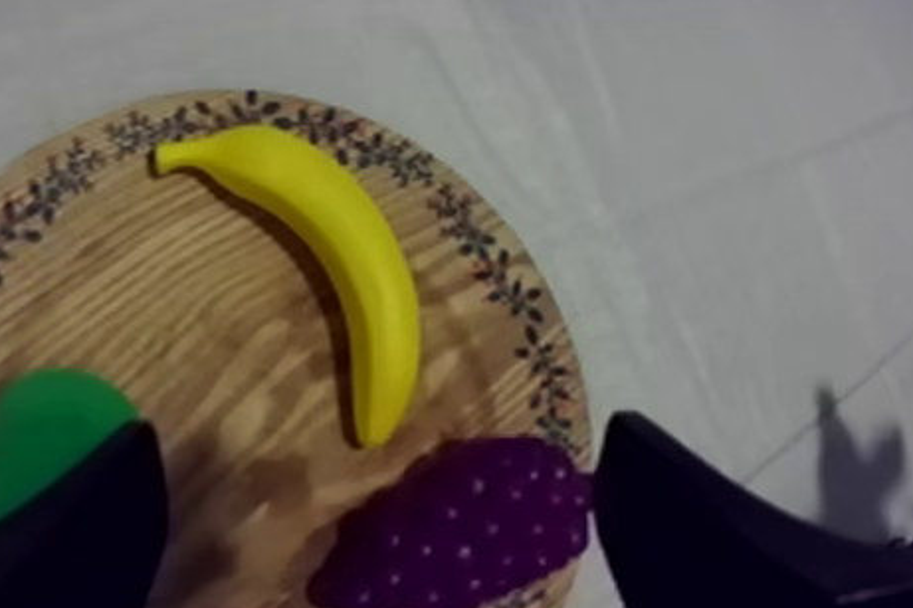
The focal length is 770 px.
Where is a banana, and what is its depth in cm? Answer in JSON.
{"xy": [258, 159], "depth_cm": 32.1}
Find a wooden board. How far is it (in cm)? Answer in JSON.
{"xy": [105, 270], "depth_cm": 31.7}
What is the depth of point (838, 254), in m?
0.49
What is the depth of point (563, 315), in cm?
39.4
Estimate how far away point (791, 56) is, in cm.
53.5
